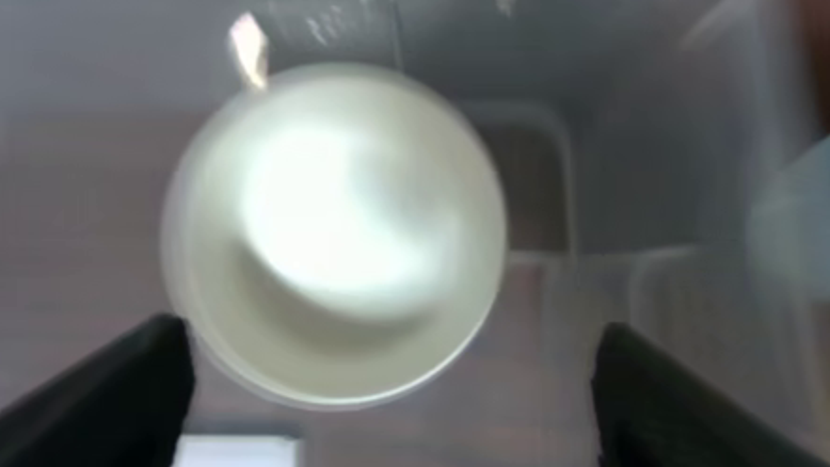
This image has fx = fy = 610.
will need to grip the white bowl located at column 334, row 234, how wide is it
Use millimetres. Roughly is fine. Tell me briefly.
Around 117 millimeters, I'd say.
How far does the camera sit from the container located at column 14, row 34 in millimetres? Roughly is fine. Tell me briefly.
230 millimeters or so.
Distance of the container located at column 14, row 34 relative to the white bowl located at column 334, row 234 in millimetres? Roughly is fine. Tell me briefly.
They're about 143 millimeters apart.
